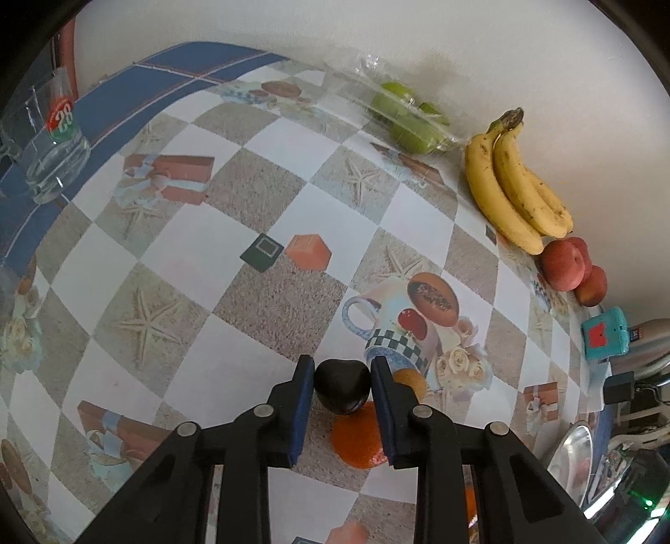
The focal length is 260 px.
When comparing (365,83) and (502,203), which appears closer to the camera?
(365,83)

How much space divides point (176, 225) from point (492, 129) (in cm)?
34.8

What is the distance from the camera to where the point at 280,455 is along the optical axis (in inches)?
2.47

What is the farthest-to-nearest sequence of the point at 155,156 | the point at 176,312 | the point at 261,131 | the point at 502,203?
the point at 502,203, the point at 261,131, the point at 155,156, the point at 176,312

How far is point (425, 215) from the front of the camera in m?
0.22

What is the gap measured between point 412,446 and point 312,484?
0.10m

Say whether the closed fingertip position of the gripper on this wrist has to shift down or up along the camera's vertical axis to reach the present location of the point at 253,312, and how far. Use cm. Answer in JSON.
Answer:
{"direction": "up", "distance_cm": 2.4}

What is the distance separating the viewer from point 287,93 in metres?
0.23

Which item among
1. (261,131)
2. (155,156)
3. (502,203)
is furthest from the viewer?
(502,203)

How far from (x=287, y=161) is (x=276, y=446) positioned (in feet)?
0.66

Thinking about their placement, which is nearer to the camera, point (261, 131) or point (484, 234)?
point (261, 131)

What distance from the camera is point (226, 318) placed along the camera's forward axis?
0.465ft

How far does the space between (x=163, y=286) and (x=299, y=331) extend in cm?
9.1

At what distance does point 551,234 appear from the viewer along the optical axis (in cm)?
24.0

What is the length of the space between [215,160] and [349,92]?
181 mm

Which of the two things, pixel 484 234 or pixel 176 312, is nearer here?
pixel 176 312

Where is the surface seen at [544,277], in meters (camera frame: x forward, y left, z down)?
(0.280, -0.290, -0.024)

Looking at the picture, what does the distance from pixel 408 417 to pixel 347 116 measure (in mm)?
302

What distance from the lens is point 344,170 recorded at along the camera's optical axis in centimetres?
20.6

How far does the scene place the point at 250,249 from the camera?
0.16 meters

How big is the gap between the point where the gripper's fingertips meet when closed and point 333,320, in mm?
37

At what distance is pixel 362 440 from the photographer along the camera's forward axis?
11.6 centimetres

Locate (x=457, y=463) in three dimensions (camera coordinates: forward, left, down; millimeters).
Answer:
(50, -30, 43)

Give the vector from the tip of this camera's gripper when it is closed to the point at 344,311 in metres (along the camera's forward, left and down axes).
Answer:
(0.037, -0.003, -0.024)

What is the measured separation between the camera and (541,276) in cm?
27.7

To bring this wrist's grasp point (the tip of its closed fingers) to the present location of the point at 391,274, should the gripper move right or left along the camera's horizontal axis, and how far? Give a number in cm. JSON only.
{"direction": "right", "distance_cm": 3.9}

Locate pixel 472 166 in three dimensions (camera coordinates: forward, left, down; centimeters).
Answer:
(24.0, -15.2, -14.6)
